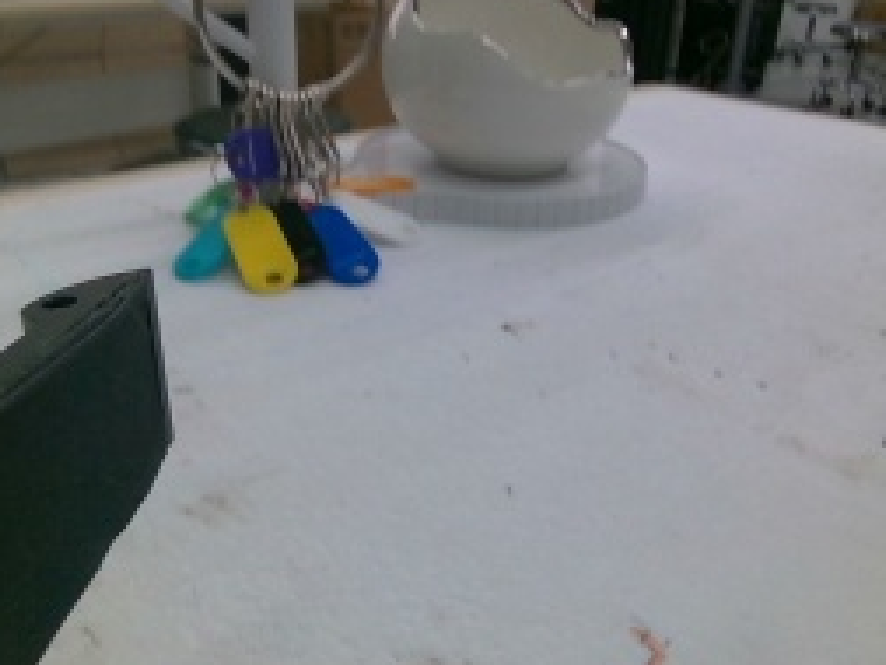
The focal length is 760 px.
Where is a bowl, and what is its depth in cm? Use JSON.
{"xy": [506, 68], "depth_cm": 35.6}
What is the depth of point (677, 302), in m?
0.308
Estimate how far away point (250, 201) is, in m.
0.326
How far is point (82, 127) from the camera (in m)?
1.770
